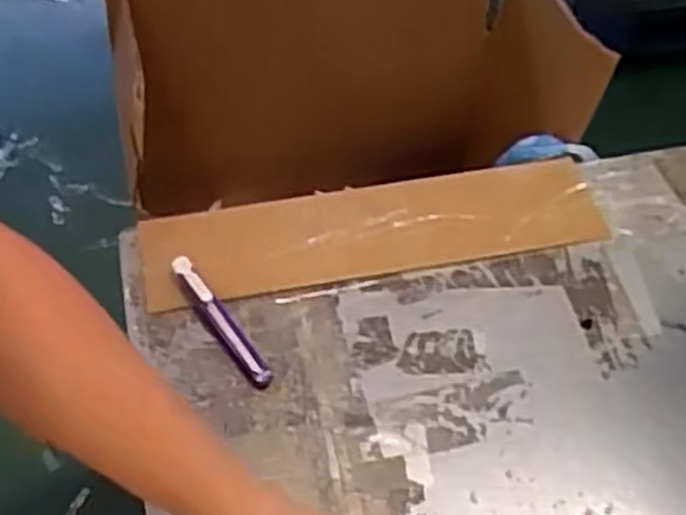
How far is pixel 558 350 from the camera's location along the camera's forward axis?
25.87 inches

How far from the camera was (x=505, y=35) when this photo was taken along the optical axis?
2.798ft

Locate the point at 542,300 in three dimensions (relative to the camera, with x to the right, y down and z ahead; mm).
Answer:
(157, 34, 687)

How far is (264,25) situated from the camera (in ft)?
2.623

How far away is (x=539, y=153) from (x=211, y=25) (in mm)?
324

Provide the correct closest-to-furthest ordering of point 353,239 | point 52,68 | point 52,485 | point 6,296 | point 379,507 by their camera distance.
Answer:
point 6,296 → point 379,507 → point 353,239 → point 52,485 → point 52,68

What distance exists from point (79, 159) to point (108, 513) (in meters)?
0.717

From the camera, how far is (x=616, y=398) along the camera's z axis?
639 millimetres

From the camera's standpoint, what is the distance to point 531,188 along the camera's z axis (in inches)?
29.36

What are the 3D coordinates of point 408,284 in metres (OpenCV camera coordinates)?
(0.052, 0.021, 0.685)

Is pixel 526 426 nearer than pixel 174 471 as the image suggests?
No

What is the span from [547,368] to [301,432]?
19.1 cm

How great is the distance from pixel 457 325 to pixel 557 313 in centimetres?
8.0

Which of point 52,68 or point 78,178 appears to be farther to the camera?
point 52,68

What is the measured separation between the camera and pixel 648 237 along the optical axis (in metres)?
0.722

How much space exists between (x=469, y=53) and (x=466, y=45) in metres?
0.011

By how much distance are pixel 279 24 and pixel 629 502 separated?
50.7 centimetres

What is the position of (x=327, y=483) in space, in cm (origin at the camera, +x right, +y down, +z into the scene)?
(-1.1, 15.5, 58.6)

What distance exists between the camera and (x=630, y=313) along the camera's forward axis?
0.682 metres

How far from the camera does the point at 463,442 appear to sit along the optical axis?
1.993 ft

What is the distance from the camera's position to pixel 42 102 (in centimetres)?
181.5

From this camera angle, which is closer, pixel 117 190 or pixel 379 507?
pixel 379 507

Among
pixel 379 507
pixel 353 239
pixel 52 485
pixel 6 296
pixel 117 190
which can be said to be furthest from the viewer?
pixel 117 190
